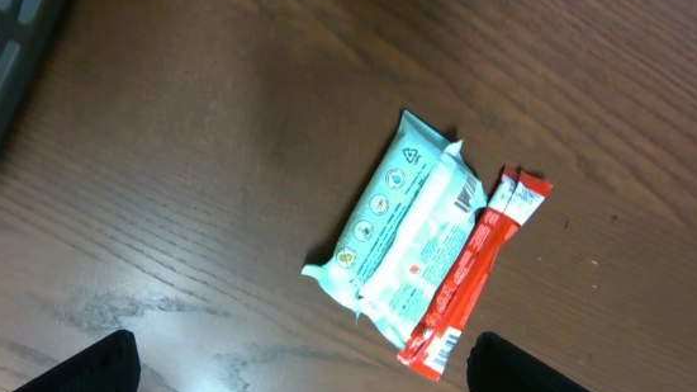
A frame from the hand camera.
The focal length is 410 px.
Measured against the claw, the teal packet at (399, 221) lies right.
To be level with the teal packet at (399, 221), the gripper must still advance 15 centimeters.
